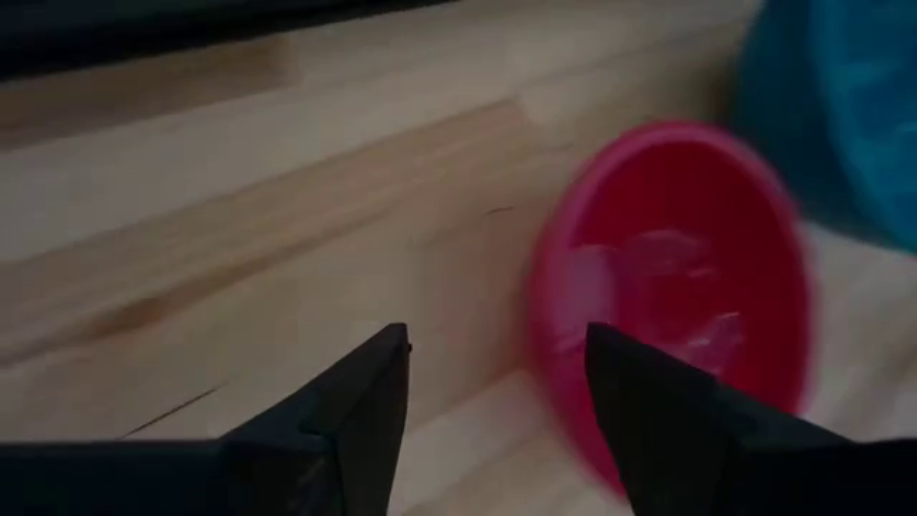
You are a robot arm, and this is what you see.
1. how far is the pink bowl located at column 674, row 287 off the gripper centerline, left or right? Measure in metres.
0.069 m to the right, approximately.
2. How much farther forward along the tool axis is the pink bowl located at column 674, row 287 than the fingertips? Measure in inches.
About 2.5 in along the axis.
